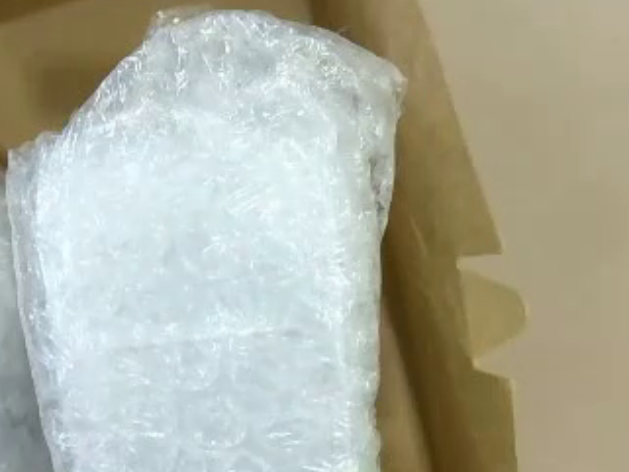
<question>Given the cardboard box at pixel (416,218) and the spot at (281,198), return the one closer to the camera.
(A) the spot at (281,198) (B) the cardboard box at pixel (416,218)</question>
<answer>(A)</answer>
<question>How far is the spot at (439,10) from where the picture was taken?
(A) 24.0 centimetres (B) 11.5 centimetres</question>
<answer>(A)</answer>
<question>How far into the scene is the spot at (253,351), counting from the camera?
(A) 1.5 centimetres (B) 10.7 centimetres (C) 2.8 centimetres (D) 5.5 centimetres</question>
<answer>(B)</answer>
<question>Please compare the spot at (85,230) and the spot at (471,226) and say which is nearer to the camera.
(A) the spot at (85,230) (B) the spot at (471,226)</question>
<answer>(A)</answer>
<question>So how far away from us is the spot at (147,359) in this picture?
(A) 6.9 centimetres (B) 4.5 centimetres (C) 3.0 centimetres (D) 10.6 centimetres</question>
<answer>(D)</answer>
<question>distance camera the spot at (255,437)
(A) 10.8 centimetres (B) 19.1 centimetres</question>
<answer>(A)</answer>
